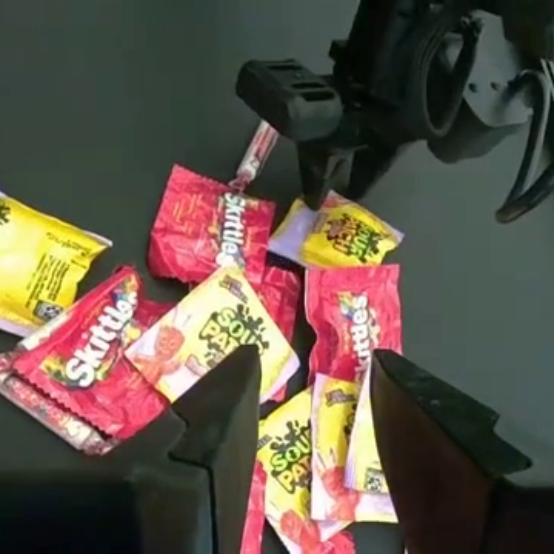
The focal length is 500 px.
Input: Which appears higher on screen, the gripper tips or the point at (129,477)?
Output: the gripper tips
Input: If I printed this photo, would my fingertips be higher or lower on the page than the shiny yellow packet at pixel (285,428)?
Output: higher
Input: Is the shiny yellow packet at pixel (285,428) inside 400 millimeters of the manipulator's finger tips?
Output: yep
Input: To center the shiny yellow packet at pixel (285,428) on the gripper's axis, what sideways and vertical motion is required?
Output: 5 millimeters to the left, then 125 millimeters down
